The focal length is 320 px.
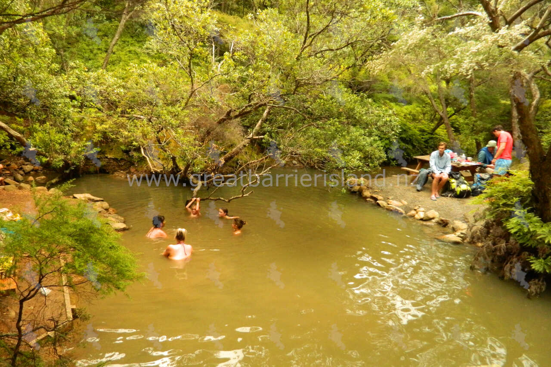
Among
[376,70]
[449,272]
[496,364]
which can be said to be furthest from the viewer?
[376,70]

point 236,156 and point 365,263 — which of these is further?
point 236,156

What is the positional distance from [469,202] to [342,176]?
4.95m

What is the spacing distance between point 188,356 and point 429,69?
865 centimetres

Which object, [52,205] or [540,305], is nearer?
[52,205]

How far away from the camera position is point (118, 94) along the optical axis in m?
9.95

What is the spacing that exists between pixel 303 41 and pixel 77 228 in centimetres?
921

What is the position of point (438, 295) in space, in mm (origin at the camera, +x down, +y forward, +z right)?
(1871, 5258, 2706)

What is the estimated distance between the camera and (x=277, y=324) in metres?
4.34

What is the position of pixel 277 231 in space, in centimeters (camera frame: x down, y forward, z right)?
(121, 798, 4)

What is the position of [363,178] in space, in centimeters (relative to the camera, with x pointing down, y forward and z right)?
(-23, 1398, 390)

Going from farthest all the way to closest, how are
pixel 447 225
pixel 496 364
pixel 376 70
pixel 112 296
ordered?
pixel 376 70, pixel 447 225, pixel 112 296, pixel 496 364

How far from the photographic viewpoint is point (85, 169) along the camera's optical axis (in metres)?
13.1

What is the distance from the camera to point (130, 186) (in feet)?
38.7

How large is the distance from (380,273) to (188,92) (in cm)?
795

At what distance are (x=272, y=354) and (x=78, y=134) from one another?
12431 mm

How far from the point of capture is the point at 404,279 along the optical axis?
18.9 ft

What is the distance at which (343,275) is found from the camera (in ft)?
19.1

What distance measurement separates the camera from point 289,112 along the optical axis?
10805 mm

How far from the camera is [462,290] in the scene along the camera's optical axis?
17.9ft

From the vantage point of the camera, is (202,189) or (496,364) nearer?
(496,364)

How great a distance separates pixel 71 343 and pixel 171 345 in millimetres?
1098

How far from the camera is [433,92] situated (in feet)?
59.6
